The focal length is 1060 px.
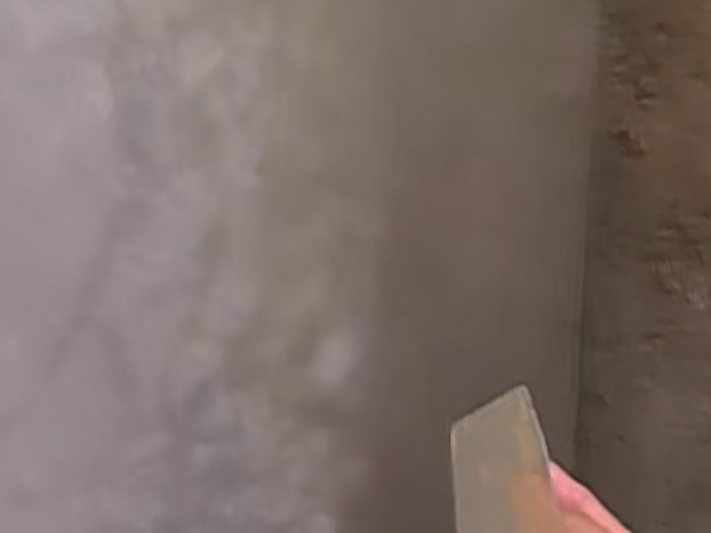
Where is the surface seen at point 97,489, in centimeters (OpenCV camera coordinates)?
(-14.0, 12.0, 58.5)

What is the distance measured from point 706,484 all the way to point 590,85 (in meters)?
0.30

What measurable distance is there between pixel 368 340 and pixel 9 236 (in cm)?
25.9

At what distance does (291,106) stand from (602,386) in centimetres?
36.9

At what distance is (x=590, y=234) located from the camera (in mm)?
729

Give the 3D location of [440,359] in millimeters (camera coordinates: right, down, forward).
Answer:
(57, 62, 726)

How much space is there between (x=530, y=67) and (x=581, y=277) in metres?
0.18

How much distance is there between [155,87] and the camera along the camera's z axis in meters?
0.49

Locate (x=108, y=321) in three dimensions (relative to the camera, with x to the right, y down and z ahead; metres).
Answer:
(-0.124, 0.027, 0.533)

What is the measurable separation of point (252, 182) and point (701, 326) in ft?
1.08

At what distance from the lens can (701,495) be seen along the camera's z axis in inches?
30.44

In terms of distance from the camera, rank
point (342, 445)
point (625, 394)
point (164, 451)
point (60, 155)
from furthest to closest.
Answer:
point (625, 394) → point (342, 445) → point (164, 451) → point (60, 155)

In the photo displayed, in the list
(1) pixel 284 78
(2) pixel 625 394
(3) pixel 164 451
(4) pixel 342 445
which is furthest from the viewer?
(2) pixel 625 394

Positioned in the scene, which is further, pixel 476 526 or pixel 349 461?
pixel 349 461

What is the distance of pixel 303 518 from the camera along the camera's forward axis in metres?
0.71

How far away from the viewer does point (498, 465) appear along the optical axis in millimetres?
591

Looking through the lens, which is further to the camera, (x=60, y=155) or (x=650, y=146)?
(x=650, y=146)

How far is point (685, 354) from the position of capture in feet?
2.38

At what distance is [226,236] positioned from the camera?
55.7 cm

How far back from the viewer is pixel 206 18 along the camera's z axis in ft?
1.60

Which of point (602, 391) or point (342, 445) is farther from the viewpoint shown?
point (602, 391)

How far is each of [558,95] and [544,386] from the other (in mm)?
247

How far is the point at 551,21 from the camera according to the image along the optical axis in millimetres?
624
